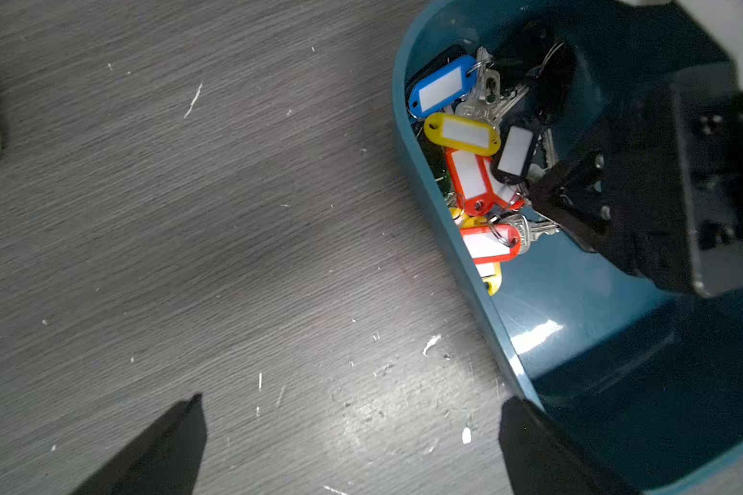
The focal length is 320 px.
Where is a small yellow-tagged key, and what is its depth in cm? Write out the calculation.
Position in the image: (451, 131)
Endpoints: (424, 124), (501, 143)
Size in the image = √((501 − 424)² + (143 − 124)²) = 79 px
Actual size ≈ 4.9 cm
Distance from the camera = focal length × actual size / size in the image = 320 × 4.9 / 79 = 19.8 cm
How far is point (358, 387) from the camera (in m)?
0.209
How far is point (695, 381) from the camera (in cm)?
18.3
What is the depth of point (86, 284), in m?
0.202
